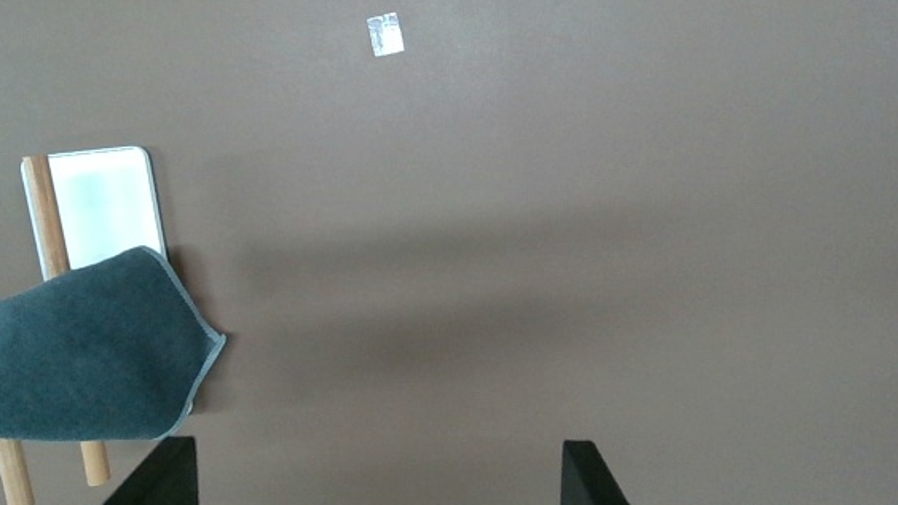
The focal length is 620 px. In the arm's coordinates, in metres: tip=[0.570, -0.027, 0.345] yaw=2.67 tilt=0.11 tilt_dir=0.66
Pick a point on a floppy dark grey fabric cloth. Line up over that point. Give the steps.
Floppy dark grey fabric cloth: pixel (102, 352)
Going straight down, the gripper lands at: (428, 213)
Error right in the picture ≈ -0.225 m
Error up in the picture ≈ -0.076 m
Picture right, in the arm's axes = (cos(yaw), sin(yaw)) = (cos(2.67), sin(2.67)) = (-0.891, 0.454)
Picture up, in the arm's axes = (-sin(yaw), cos(yaw)) = (-0.454, -0.891)
Move = error right × picture right + error up × picture up = -0.225 × (-0.891, 0.454) + (-0.076) × (-0.454, -0.891) = (0.235, -0.034) m
New position = tip + move = (0.570, -0.027) + (0.235, -0.034) = (0.805, -0.061) m
Length of the move = √(0.235² + (-0.034)²) = 0.237 m
Lined up before the move (within 0.02 m)? 0.237 ≥ 0.02, so no
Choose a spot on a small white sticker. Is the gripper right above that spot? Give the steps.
Small white sticker: pixel (386, 34)
Going straight down, the gripper lands at: (428, 213)
Error right in the picture ≈ -0.030 m
Error up in the picture ≈ 0.143 m
Picture right, in the arm's axes = (cos(yaw), sin(yaw)) = (cos(2.67), sin(2.67)) = (-0.891, 0.454)
Picture up, in the arm's axes = (-sin(yaw), cos(yaw)) = (-0.454, -0.891)
Move = error right × picture right + error up × picture up = -0.030 × (-0.891, 0.454) + 0.143 × (-0.454, -0.891) = (-0.038, -0.141) m
New position = tip + move = (0.570, -0.027) + (-0.038, -0.141) = (0.532, -0.168) m
Length of the move = √((-0.038)² + (-0.141)²) = 0.146 m
Lined up (within 0.02 m)? 0.146 ≥ 0.02, so no
